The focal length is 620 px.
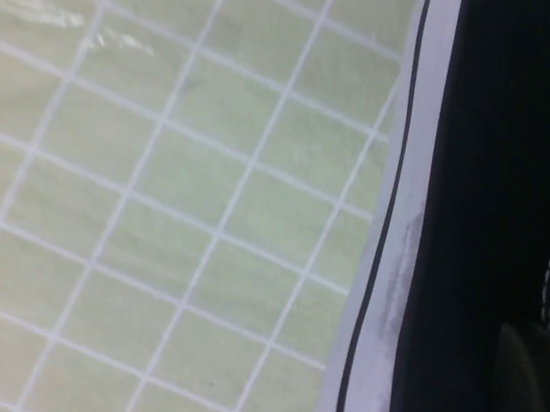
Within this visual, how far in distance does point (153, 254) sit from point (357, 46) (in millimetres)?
143

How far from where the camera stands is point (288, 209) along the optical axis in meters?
0.308

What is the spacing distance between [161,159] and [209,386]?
11.4 centimetres

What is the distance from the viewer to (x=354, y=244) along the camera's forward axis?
310 millimetres

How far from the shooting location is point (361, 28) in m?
0.307

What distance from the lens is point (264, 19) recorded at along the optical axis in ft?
1.002

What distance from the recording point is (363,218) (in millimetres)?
309

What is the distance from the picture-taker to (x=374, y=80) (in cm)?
30.8

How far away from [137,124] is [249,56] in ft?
0.207

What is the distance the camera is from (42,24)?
0.990ft

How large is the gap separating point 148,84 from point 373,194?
0.121 m

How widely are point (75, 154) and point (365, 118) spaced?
141mm

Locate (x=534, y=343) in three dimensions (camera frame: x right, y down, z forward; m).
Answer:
(0.042, 0.022, 0.100)

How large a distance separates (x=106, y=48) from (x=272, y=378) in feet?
0.589

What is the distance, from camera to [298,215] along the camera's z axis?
308 mm

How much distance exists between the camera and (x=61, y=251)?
30.6cm

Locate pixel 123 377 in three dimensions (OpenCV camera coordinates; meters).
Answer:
(-0.074, 0.084, 0.310)

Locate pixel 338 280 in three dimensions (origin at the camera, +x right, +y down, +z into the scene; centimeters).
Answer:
(3.1, 3.7, 31.0)
